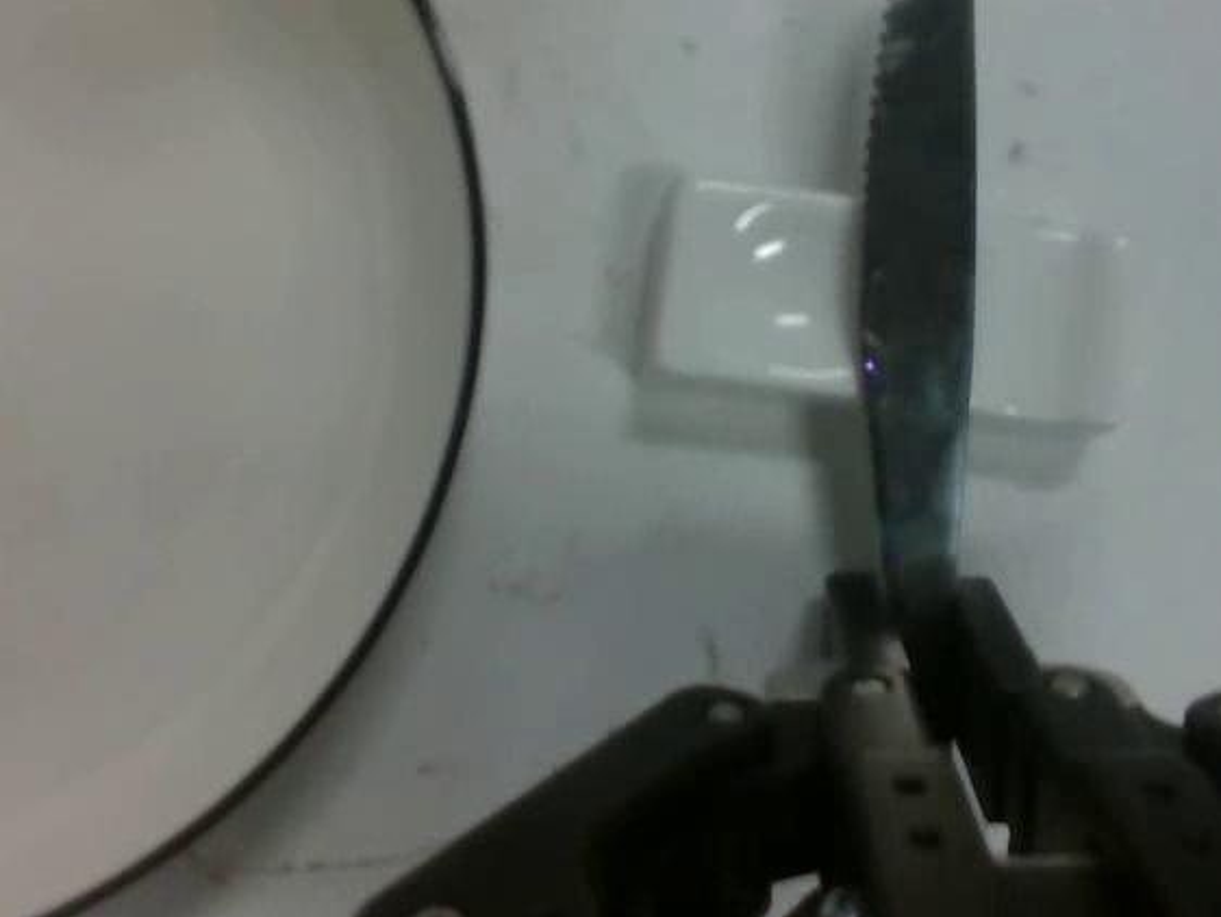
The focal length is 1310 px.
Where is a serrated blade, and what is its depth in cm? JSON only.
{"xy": [920, 181], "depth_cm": 18.0}
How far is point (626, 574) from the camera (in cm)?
19.7
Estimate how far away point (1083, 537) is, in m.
0.204
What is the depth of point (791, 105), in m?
0.204
